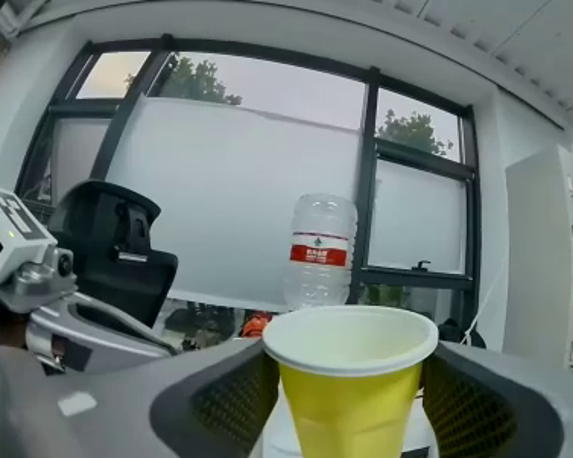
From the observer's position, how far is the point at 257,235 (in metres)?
1.34

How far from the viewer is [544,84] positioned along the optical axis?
3.282 feet

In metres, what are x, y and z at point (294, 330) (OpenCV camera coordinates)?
(0.002, 0.042, 0.092)

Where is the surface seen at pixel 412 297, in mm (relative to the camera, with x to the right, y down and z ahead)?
(820, 467, 1335)

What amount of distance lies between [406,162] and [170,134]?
155.1cm

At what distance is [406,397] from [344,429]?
26 millimetres

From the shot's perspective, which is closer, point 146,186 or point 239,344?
point 239,344

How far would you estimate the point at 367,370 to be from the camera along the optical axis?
5.8 cm

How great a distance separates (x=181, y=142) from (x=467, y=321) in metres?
2.23

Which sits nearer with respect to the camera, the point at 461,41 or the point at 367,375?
the point at 367,375

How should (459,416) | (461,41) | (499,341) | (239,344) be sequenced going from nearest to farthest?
(459,416)
(239,344)
(499,341)
(461,41)

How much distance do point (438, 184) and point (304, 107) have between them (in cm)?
107.3

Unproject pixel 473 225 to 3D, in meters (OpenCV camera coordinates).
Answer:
(1.262, -0.025, 1.234)

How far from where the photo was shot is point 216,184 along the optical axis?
139.0cm

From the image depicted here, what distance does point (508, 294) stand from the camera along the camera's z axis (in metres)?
0.89

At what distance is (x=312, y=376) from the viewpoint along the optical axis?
6.5cm

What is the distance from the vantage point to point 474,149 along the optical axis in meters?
1.31

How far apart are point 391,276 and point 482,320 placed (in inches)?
26.37

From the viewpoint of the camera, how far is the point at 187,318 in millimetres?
1369

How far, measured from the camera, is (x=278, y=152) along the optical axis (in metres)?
1.41

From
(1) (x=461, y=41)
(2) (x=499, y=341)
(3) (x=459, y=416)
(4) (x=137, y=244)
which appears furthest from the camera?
(1) (x=461, y=41)

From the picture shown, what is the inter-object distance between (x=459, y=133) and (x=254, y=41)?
5.859ft
